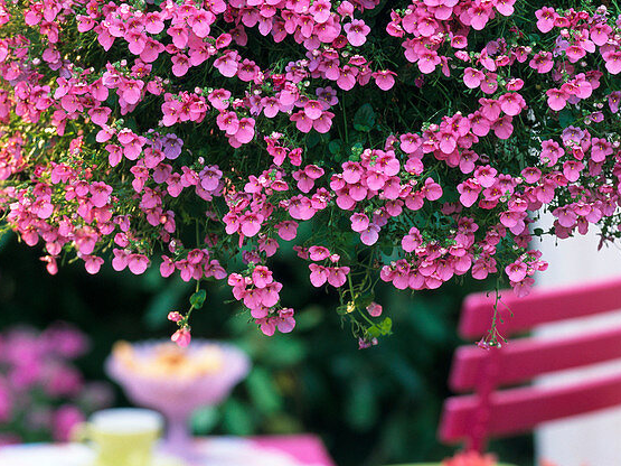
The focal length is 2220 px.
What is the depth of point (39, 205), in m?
1.762
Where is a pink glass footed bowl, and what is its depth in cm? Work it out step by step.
Position in the image: (177, 381)
Edge pixels: (112, 378), (243, 378)
Span in the image = 243 - 112 = 131 px
Real span ~ 18.5 cm
Depth = focal length * real span / span in the image = 2220 * 18.5 / 131 = 313.5 cm
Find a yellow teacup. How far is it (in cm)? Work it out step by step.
Position in the image: (121, 438)
Edge pixels: (69, 437), (156, 439)
Span in the image = sqrt((156 - 69)**2 + (439 - 437)**2) = 87 px
Real span ~ 11.5 cm
Depth = focal length * real span / span in the image = 2220 * 11.5 / 87 = 293.4 cm
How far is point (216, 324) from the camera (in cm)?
417.4
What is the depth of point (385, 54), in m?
1.729
